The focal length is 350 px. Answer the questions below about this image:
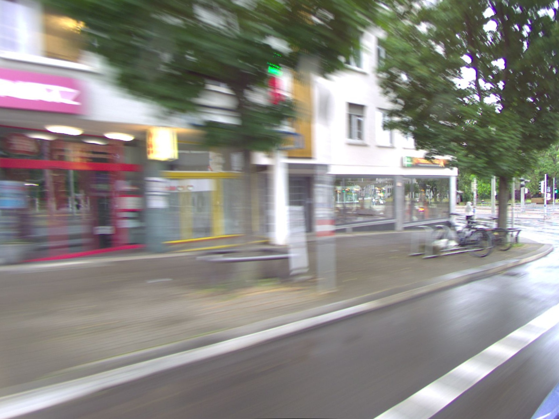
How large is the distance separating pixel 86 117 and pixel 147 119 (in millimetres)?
1228

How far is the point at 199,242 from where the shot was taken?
10998 mm

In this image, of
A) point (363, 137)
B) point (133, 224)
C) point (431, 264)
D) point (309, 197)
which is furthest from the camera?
point (363, 137)

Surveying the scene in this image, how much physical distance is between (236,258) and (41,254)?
553 cm

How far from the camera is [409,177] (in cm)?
1824

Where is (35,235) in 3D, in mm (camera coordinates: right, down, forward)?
(-7576, 774, 11175)

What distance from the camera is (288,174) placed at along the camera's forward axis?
13.2 m

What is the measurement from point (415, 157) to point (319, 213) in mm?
6646

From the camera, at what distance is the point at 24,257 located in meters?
8.50

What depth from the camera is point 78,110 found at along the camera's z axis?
7.46 m

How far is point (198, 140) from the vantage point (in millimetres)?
5068

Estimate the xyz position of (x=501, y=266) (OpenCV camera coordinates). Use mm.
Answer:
(5351, 1322, 8131)

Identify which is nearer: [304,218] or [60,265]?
[60,265]

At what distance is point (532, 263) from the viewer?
883 centimetres

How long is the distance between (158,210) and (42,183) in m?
8.14

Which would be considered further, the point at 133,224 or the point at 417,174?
the point at 417,174

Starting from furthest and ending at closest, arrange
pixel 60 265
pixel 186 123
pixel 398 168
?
pixel 398 168
pixel 186 123
pixel 60 265

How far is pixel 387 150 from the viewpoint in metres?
16.3

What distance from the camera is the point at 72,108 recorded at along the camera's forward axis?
7403 mm

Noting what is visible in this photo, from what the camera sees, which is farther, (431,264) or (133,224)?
(133,224)

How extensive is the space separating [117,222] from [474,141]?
34.4 ft

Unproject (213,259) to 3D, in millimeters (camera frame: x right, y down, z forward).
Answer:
(-1486, 1115, 8043)

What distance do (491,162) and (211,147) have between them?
28.5 feet
